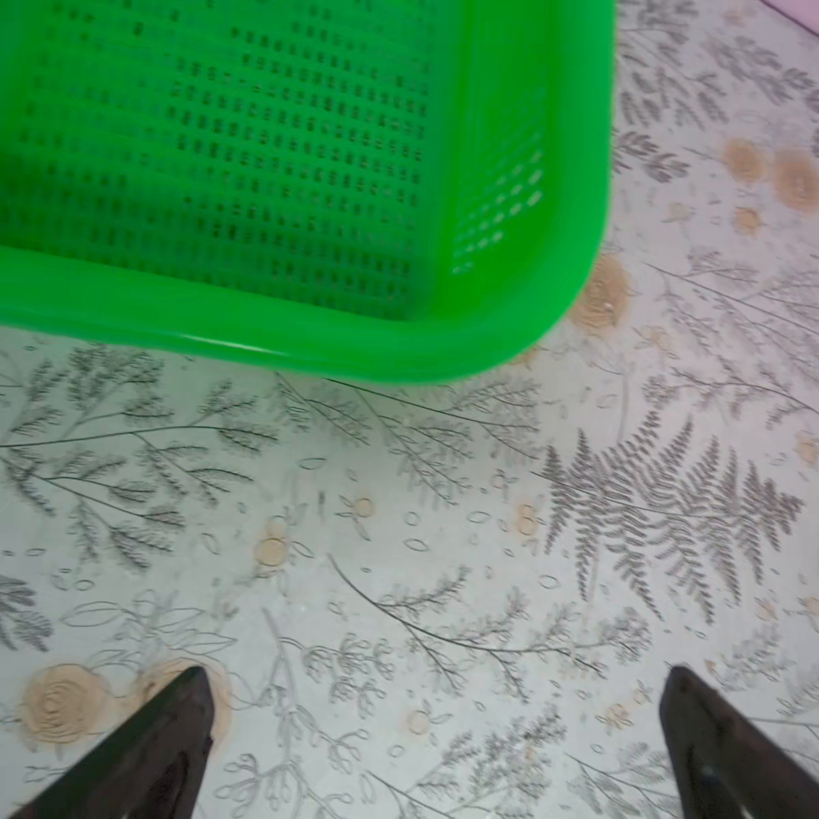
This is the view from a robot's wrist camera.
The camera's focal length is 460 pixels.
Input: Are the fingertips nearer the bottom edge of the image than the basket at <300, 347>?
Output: Yes.
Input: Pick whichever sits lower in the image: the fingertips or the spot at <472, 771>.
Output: The spot at <472, 771>.
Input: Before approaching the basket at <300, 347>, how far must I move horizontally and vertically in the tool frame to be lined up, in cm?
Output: 3.7 centimetres left, then 5.1 centimetres up.
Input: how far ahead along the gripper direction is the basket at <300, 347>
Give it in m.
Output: ~0.050 metres.
